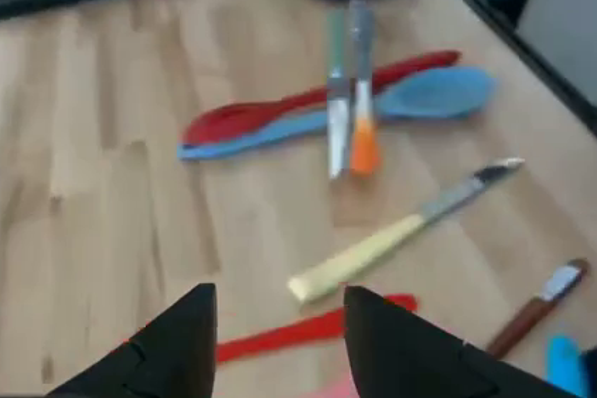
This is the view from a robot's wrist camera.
the blue spoon seen at (442, 92) offset from fingertips ... Right 16 cm, up 3 cm, forward 31 cm
the cream-handled knife seen at (313, 283) depth along approach from fingertips ... 18 cm
left or right from the fingertips to the cream-handled knife seen at (313, 283) ... Right
